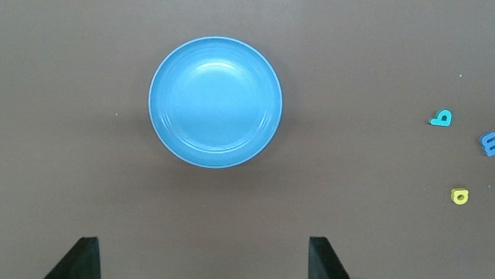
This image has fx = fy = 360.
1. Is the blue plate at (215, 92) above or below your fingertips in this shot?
Above.
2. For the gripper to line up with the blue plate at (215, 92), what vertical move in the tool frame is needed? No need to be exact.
Up: 6 centimetres.
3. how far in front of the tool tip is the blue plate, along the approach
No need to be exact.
About 38 centimetres.
